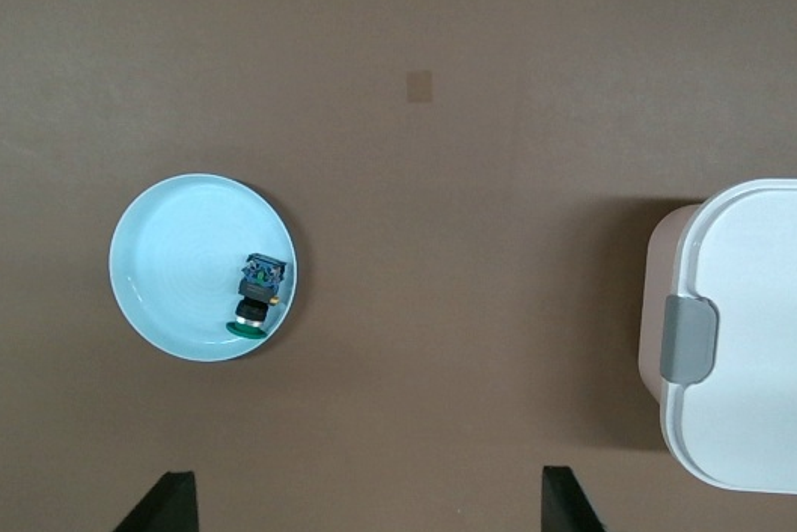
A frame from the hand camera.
[request] What would you say the width of the light-blue plate is?
[reply] 184 millimetres.
[request] Estimate the distance between the camera and the light-blue plate.
[reply] 589 millimetres.
